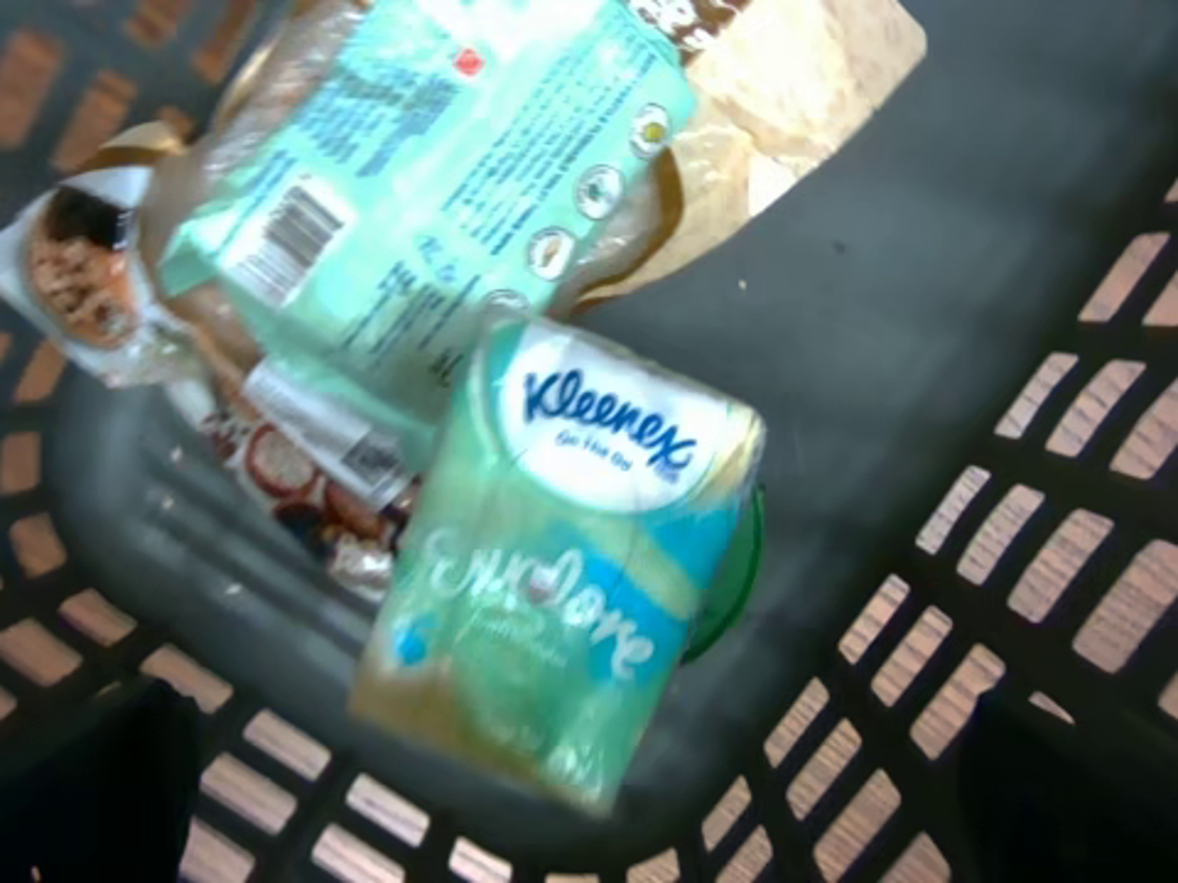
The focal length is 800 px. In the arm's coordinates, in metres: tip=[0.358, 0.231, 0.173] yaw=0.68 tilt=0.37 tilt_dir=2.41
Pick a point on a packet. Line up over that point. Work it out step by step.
Packet: pixel (587, 481)
Going straight down, the gripper lands at: (579, 629)
Error right in the image: about 0.001 m
Error up in the image: about 0.024 m
Image right, in the arm's axes = (cos(yaw), sin(yaw)) = (cos(0.68), sin(0.68)) = (0.778, 0.629)
Image up, in the arm's axes = (-sin(yaw), cos(yaw)) = (-0.629, 0.778)
Move = error right * image right + error up * image up = 0.001 * (0.778, 0.629) + 0.024 * (-0.629, 0.778) = (-0.014, 0.019) m
New position = tip + move = (0.358, 0.231) + (-0.014, 0.019) = (0.344, 0.250) m
Distance to move = sqrt((-0.014)^2 + 0.019^2) = 0.024 m
Already lined up (within 0.02 m)? 0.024 >= 0.02, so no
